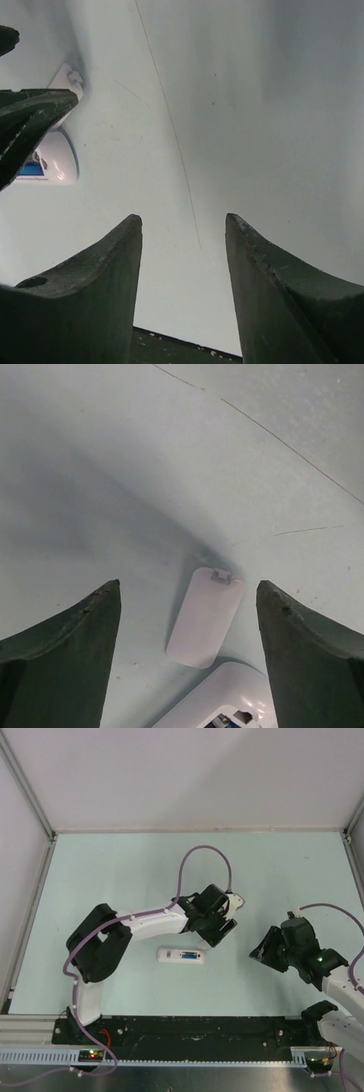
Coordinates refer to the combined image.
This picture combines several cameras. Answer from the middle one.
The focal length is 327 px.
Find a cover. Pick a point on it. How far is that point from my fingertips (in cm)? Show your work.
Where the fingertips would meet: at (189, 588), depth ≈ 14.9 cm
Cover: at (205, 618), depth ≈ 17.5 cm
Ahead = object depth − fingertip depth = 17.5 − 14.9 = 2.6 cm
Right of the fingertips ≈ 0.8 cm
Down from the fingertips ≈ 1.9 cm
Distance = √(ahead² + right² + down²) = √(2.6² + 0.8² + 1.9²) = 3.3 cm
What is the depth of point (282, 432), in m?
0.145
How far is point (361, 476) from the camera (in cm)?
15.1
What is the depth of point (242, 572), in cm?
16.7
